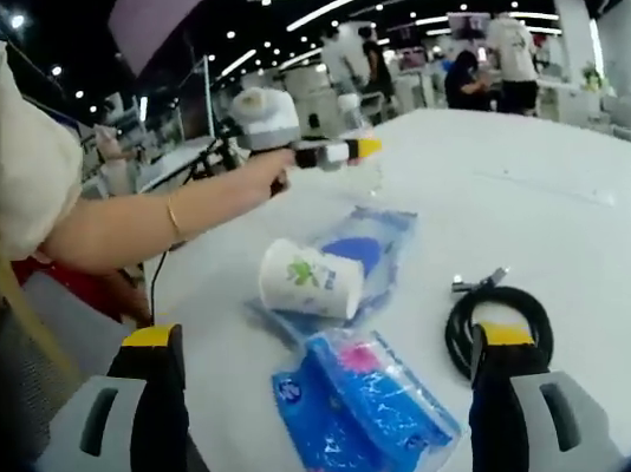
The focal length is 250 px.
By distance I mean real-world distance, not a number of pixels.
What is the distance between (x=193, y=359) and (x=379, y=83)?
129.43 inches

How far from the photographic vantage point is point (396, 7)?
2.569 metres

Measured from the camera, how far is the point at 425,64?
255.9 cm

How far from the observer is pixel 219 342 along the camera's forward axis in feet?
0.814

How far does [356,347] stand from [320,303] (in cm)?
5.2

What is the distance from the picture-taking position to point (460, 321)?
7.02 inches

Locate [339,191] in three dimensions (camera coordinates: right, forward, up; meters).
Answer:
(0.045, 0.464, 0.083)

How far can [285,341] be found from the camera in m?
0.233

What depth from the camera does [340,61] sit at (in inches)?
114.91

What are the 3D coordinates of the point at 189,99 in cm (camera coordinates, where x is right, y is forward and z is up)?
(-40.2, 63.0, 41.9)

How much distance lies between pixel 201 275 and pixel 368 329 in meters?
0.270

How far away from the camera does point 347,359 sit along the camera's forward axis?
0.193m

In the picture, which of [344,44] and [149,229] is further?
[344,44]

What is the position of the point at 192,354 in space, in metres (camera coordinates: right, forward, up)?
(-0.142, 0.240, -0.138)

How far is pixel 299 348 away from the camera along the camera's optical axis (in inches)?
8.65

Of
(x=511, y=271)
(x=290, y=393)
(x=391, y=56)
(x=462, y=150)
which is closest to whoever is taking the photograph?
(x=290, y=393)

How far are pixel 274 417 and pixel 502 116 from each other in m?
1.028

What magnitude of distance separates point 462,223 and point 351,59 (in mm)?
3567

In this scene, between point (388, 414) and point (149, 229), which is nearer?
point (388, 414)

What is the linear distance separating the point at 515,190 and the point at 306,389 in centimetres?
40.6

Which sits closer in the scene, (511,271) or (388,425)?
(388,425)

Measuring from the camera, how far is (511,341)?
0.069m

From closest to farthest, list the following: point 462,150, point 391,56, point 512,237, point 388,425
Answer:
point 388,425 < point 512,237 < point 462,150 < point 391,56
